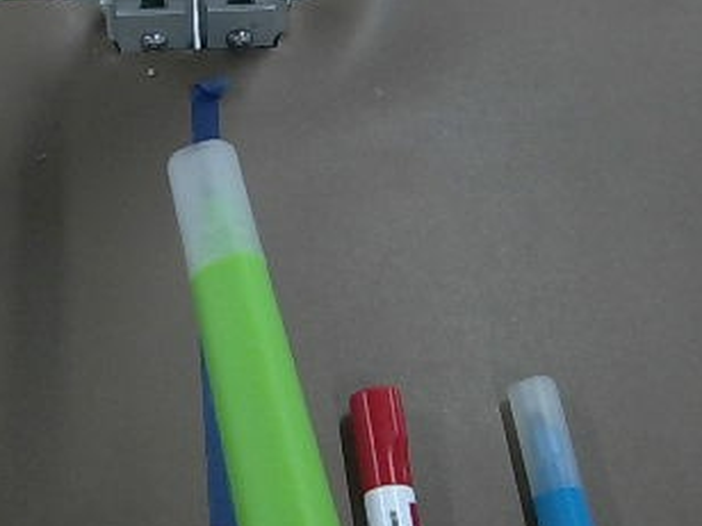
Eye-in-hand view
Prompt: At what distance from the camera does point column 347, row 299 appear (m)? Tell me briefly.
Response: Maybe 0.361 meters.

Prompt: At what distance from the camera does point column 153, row 499 appear (m)? Tell me briefly.
Response: Maybe 0.320 meters.

Prompt: At what distance from the camera does point column 352, row 395 appear (m)? Tell me briefly.
Response: Maybe 0.334 meters.

